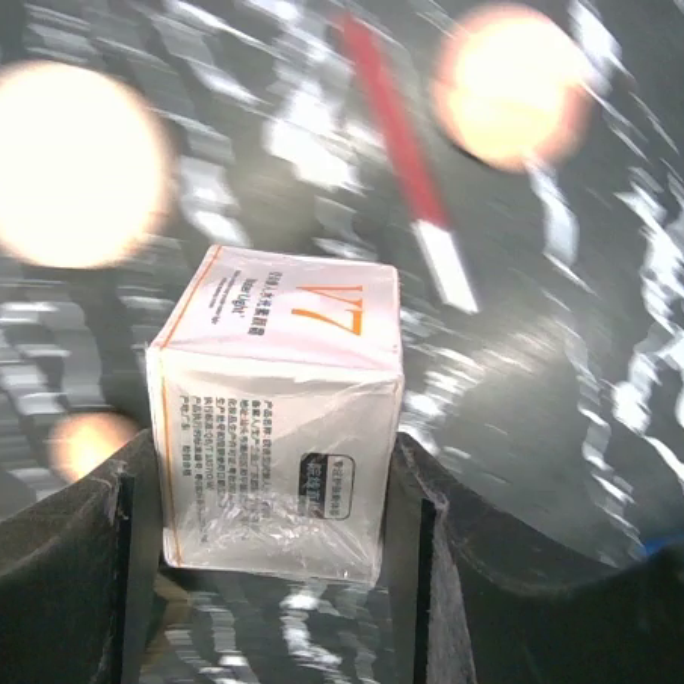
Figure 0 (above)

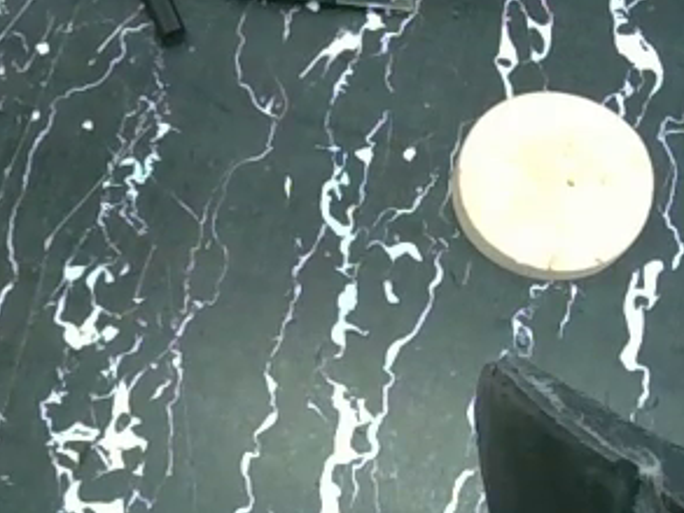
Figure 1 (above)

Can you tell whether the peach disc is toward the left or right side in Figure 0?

Left.

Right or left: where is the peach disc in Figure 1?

Right.

